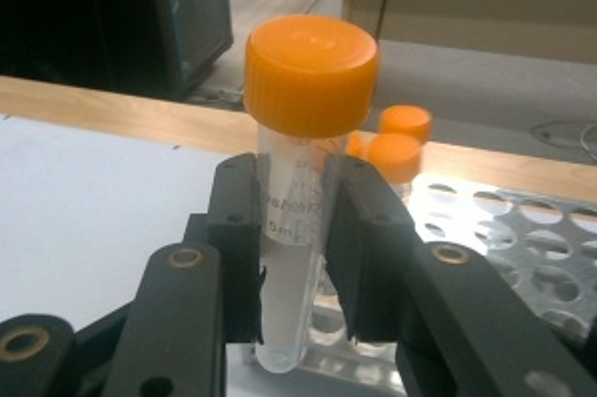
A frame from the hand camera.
If one arm comes in from the left edge of the photo and another from the right, which arm is farther from the orange-capped tube @ (404, 120), right or left?
Left

Does the orange-capped tube @ (404, 120) fail to be nearer the lens than the orange cap @ (312, 54)?
Yes

To have a horizontal scan of the image reach the orange-capped tube @ (404, 120) before the orange cap @ (312, 54), should it begin at the right or left edge?
Right

Were both items moved onto the same ray from the camera without changing their distances, which would be the occluder, the orange-capped tube @ (404, 120) or the orange cap @ (312, 54)?
The orange cap

